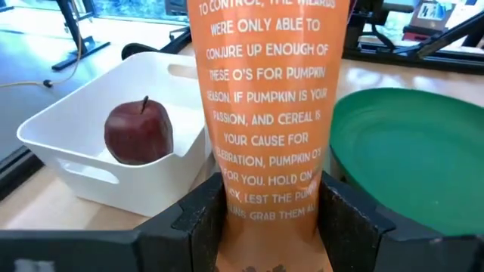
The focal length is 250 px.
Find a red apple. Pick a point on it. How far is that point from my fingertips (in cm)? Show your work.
Where the fingertips would meet: at (266, 181), depth ≈ 11.0 cm
Red apple: at (138, 132), depth ≈ 22.1 cm
Forward = object depth - fingertip depth = 22.1 - 11.0 = 11.1 cm
Right of the fingertips ≈ -10.6 cm
Down from the fingertips ≈ -2.4 cm
Total distance = √(forward² + right² + down²) = √(11.1² + (-10.6)² + (-2.4)²) = 15.5 cm
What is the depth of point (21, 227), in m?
0.222
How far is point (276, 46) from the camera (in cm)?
6.4
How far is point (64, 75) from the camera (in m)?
2.168
